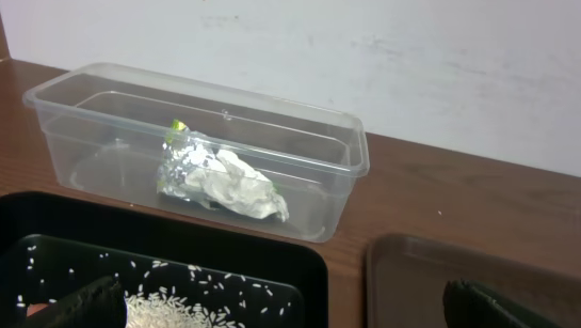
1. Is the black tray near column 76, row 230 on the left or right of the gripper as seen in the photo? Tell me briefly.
left
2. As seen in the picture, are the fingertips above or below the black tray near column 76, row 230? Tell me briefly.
In the picture, the fingertips are below the black tray near column 76, row 230.
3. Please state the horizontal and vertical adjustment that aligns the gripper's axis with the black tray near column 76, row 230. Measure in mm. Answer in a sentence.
The gripper should go 178 mm to the left and 101 mm down.
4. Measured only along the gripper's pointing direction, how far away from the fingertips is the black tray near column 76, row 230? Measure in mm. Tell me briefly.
172 mm.
